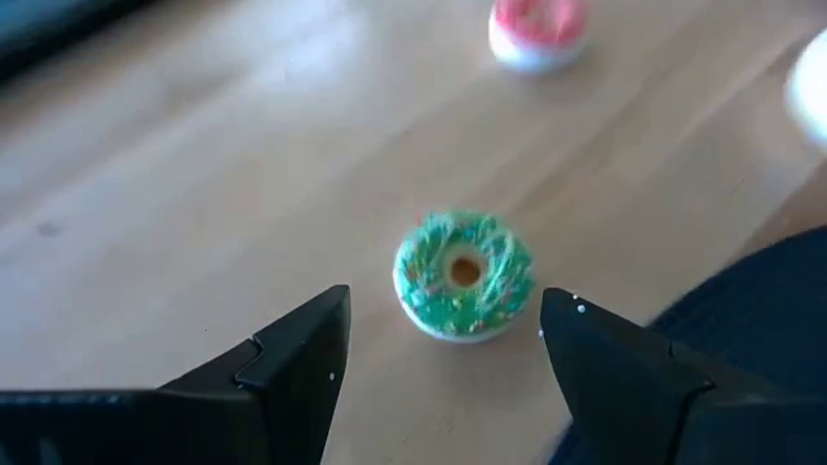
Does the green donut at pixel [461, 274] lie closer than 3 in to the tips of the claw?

Yes.

